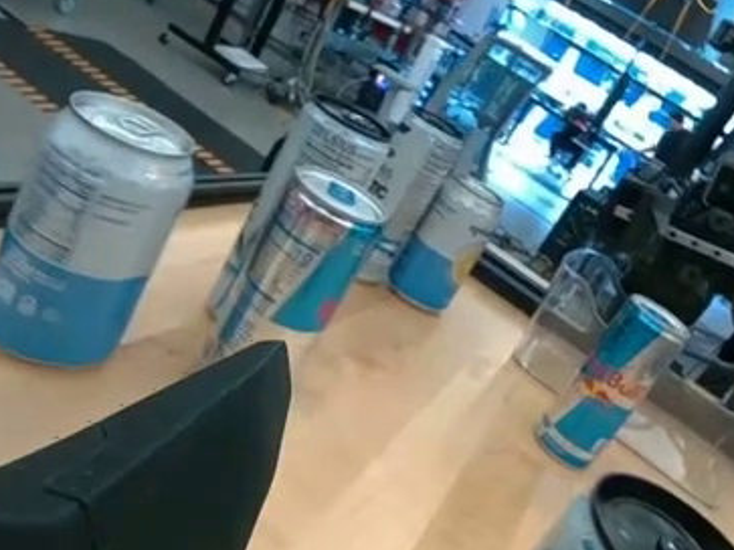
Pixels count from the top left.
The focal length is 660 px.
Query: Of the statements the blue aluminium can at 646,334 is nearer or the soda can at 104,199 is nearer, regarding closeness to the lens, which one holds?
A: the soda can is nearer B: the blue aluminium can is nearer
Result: A
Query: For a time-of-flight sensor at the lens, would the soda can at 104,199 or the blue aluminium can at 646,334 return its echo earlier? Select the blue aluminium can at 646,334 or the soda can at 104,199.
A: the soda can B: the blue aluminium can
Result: A
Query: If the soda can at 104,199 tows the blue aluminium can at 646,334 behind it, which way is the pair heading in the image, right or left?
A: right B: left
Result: B
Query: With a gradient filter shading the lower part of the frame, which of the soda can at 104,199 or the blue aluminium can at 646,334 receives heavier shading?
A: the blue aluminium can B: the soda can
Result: A
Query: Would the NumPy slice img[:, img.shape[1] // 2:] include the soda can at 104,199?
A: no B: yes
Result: A
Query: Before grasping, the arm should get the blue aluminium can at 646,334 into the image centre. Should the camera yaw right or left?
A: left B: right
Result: B
